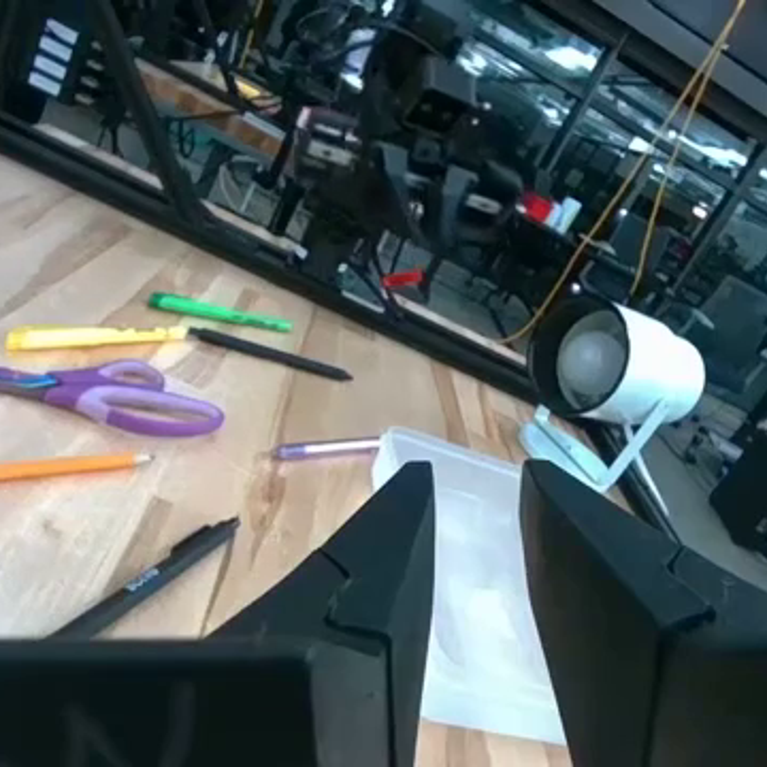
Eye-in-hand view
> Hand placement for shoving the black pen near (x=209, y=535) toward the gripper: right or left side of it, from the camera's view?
left
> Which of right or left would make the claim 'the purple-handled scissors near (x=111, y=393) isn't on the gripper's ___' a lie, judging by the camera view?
left
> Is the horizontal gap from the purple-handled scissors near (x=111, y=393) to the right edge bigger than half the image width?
yes
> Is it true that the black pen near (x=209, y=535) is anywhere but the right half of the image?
yes
